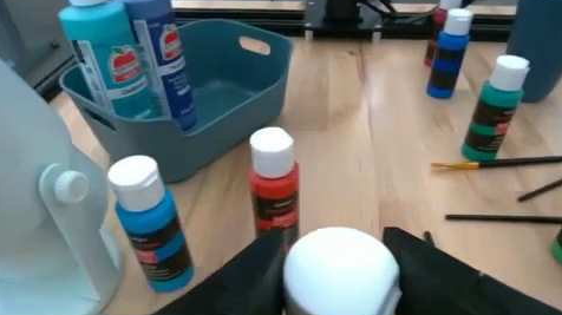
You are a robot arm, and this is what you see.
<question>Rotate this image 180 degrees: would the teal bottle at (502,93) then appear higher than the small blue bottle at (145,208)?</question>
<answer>no</answer>
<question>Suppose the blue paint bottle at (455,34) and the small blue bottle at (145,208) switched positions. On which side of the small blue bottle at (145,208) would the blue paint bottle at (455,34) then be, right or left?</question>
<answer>left</answer>
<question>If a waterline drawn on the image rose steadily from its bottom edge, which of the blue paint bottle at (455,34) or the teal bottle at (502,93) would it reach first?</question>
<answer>the teal bottle</answer>
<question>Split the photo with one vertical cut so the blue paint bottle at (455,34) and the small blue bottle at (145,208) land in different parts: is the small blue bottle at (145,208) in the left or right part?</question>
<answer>left</answer>
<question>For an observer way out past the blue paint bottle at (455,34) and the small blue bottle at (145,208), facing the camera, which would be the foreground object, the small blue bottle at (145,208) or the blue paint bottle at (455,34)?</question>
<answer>the blue paint bottle</answer>
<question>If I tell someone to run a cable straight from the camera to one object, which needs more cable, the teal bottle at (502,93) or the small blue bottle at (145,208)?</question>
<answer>the teal bottle</answer>
